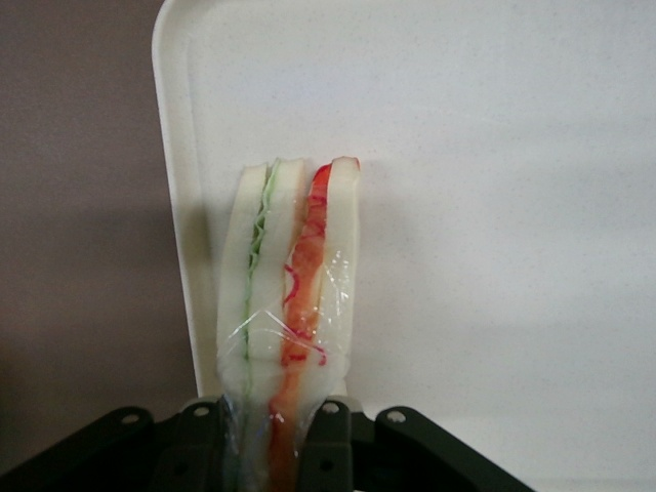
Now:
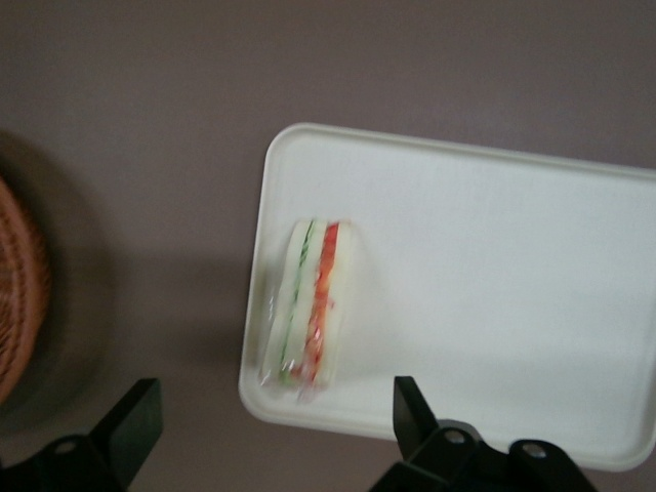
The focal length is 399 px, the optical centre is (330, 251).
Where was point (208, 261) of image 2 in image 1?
[111, 277]
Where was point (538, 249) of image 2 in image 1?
out of view
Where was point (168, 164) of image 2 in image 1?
out of view
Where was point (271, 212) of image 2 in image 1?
[195, 168]
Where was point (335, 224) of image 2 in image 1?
[322, 168]
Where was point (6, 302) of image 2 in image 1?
out of view
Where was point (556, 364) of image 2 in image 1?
out of view
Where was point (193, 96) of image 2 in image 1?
out of view
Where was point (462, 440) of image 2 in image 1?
on the gripper
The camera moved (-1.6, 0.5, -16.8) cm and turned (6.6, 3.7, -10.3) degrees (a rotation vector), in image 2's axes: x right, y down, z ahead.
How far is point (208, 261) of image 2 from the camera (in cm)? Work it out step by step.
Match in image 1: (111, 277)
Lens distortion: small
With the camera's turn undone = (111, 277) rotated by (-6.6, -3.7, 10.3) degrees = (69, 281)
Shift in x = 69 - 208 = -139 px
Pixels from centre = 69 - 330 = -261 px
Depth = (focal length * move right - pixels from centre * move ahead) / shift = (399 * (-1.6) - (-261) * (-16.8)) / (-139) = (-638.4 - 4384.8) / (-139) = -5023.2 / (-139) = 36.1 cm
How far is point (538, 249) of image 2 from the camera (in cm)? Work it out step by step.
Match in image 1: out of view, so can't triangulate
Depth ≈ 34.7 cm
